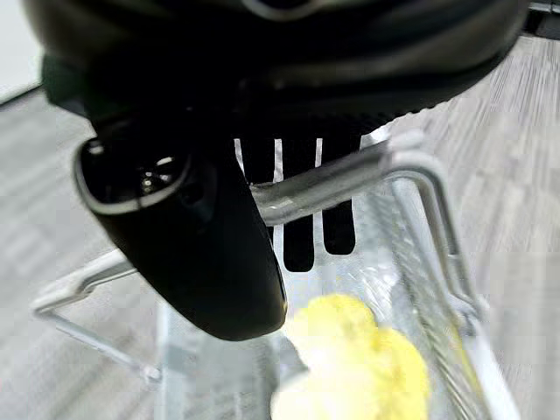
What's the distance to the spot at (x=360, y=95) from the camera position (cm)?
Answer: approximately 5.3 cm
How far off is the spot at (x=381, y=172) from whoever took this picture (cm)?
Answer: approximately 9.2 cm
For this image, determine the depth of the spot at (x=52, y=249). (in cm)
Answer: approximately 85.1 cm
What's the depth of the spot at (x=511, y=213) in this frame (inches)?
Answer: approximately 31.2 in
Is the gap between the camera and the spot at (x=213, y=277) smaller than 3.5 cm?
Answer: no
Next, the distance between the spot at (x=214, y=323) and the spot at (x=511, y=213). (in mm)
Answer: approximately 1016 mm
